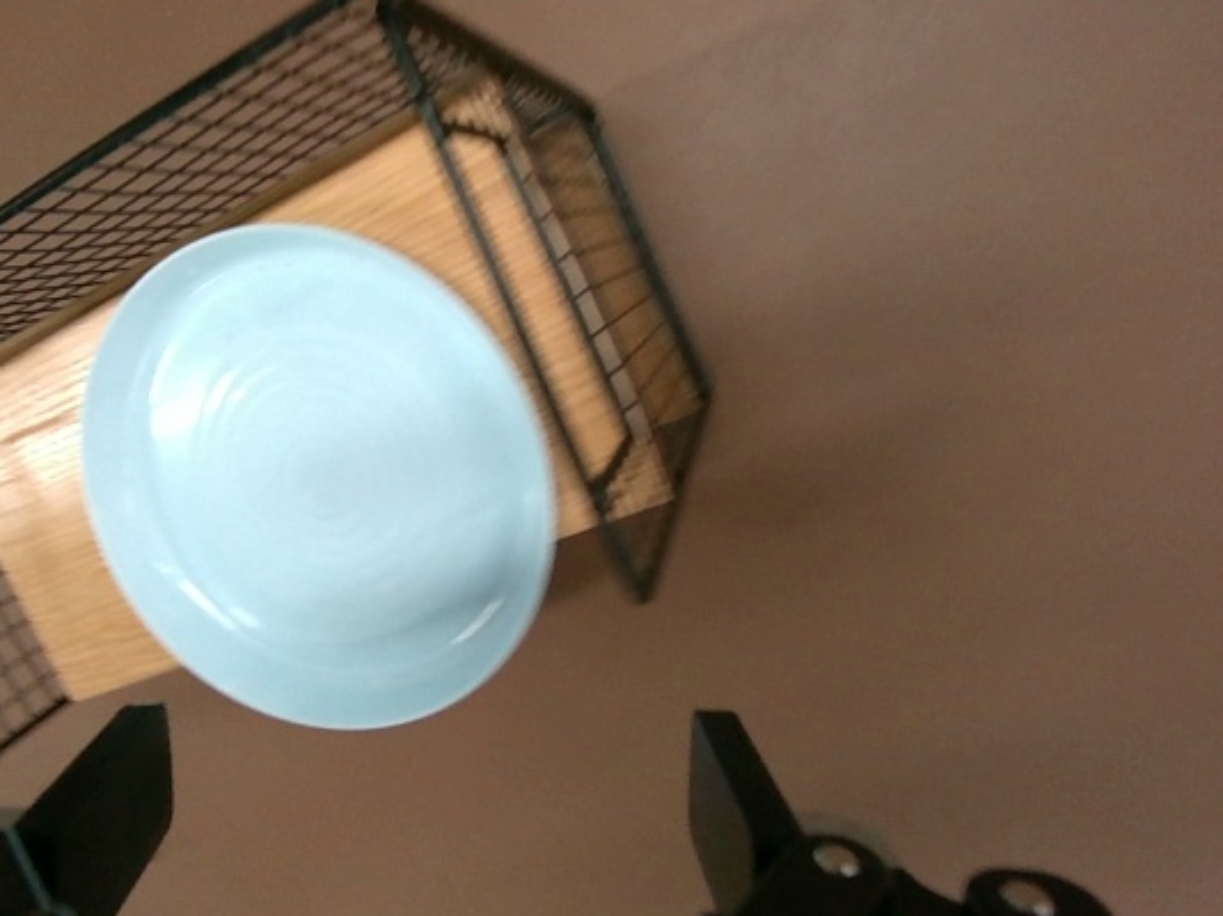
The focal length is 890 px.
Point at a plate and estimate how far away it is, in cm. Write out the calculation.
Location: (321, 477)
Edges: (319, 227), (319, 724)
Apparent size = 724 - 227 = 497 px
Physical size ≈ 17.8 cm
Depth = focal length × physical size / apparent size = 890 × 17.8 / 497 = 31.9 cm
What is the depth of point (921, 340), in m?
0.408
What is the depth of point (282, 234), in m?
0.293
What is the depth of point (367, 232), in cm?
30.2
